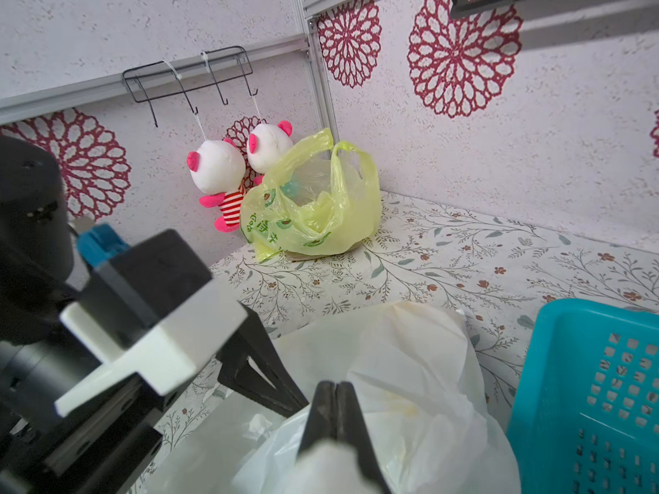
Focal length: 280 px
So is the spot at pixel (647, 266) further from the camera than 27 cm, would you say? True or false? True
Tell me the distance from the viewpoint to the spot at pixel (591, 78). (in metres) 0.387 m
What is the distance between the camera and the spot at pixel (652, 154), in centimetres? 37.7 cm
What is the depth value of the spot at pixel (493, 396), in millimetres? 298 mm
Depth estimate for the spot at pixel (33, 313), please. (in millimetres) 134 mm
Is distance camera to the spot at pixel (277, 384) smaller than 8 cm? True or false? False
